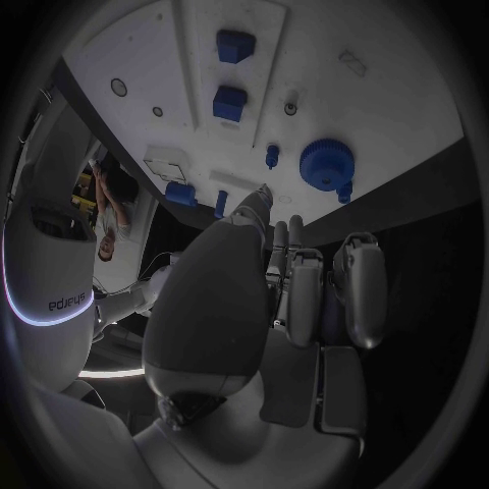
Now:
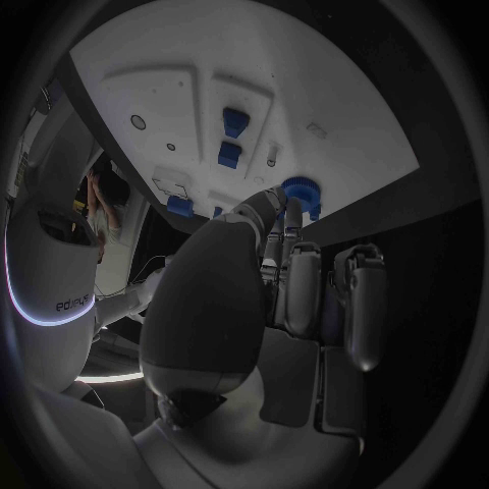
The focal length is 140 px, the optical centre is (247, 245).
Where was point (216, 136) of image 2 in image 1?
[210, 79]
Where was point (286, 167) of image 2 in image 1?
[310, 124]
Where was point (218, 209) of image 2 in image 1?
[223, 193]
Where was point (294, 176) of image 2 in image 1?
[321, 138]
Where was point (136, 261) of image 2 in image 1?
[145, 258]
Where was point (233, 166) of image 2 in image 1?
[236, 120]
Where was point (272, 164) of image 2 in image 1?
[292, 112]
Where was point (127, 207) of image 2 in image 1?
[136, 204]
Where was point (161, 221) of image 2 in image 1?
[171, 217]
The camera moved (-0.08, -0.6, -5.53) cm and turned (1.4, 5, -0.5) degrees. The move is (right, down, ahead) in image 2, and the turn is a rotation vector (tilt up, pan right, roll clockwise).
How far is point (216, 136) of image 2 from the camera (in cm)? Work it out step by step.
Match in image 1: (210, 79)
Lens distortion: too large to triangulate
Estimated depth ≈ 13.1 cm
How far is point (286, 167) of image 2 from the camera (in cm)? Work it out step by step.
Match in image 1: (310, 124)
Lens distortion: too large to triangulate
Estimated depth ≈ 16.4 cm
